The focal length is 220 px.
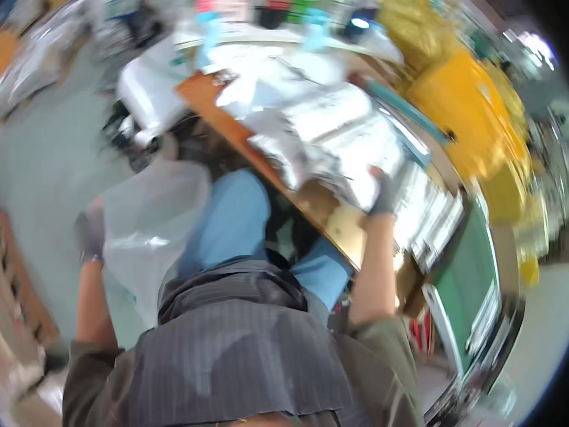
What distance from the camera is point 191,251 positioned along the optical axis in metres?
0.47

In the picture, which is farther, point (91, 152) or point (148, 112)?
point (91, 152)

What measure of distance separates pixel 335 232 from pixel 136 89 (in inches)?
35.43

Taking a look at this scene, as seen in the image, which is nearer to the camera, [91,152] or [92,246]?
[92,246]

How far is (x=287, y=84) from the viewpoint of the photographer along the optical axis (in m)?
0.49

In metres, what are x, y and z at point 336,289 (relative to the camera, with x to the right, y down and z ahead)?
(0.140, 0.195, 0.532)

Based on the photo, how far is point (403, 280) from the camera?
1.765ft

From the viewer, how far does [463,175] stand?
572 mm

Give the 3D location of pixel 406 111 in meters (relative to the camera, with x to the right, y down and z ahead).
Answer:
(0.336, -0.270, 0.472)

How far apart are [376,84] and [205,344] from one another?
28.17 inches

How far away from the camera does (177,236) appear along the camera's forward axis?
51.3cm

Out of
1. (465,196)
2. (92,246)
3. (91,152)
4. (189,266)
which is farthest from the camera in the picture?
(91,152)

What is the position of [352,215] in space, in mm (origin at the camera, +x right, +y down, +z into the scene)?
(175, 6, 539)

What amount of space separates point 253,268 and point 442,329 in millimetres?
629

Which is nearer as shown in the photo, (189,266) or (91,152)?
(189,266)

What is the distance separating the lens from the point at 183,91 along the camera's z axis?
1.618ft

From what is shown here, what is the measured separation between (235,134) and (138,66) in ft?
2.15

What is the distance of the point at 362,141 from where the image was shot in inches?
16.32

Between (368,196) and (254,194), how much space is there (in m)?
0.26

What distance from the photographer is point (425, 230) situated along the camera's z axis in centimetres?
54.5

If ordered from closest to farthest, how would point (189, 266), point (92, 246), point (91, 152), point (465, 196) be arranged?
point (92, 246) < point (189, 266) < point (465, 196) < point (91, 152)

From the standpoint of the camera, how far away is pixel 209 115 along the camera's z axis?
0.49 meters

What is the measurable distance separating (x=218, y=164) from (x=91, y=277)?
0.86 m
